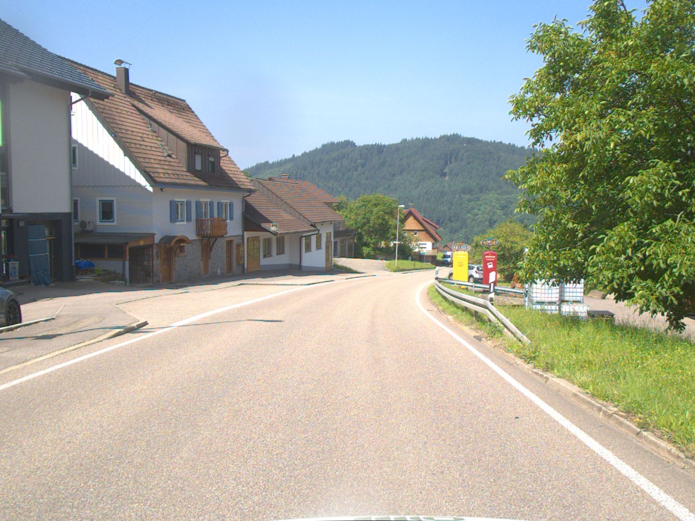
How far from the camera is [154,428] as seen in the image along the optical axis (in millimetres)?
6286

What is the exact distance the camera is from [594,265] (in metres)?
13.2

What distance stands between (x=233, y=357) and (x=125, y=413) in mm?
3861

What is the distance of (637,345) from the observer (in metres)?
10.1

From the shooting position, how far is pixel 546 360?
395 inches

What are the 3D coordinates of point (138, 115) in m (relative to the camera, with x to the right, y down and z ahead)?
(-12.75, -8.41, 43.19)

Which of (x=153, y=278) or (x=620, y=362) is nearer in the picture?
(x=620, y=362)

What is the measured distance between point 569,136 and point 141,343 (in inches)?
332

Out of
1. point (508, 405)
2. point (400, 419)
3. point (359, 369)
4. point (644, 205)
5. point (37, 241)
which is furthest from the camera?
point (37, 241)

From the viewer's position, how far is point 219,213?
159 feet

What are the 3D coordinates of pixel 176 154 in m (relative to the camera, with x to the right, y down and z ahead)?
(-10.49, -6.22, 43.42)

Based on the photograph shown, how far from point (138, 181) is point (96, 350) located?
30.0m

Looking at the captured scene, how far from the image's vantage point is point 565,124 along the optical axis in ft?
42.3

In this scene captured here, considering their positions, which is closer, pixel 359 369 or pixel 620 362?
pixel 620 362

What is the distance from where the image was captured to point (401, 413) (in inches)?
279

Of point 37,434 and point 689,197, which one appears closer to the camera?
point 37,434

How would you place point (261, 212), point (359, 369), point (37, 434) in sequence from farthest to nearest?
point (261, 212) → point (359, 369) → point (37, 434)

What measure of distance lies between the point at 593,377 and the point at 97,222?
120ft

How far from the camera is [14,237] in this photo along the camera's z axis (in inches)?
1174

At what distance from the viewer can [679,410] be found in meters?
6.15

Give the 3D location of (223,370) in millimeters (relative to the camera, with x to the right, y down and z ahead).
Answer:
(-1670, 1414, 9491)

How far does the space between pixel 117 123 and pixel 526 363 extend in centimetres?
3388

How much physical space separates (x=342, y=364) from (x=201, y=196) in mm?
37107
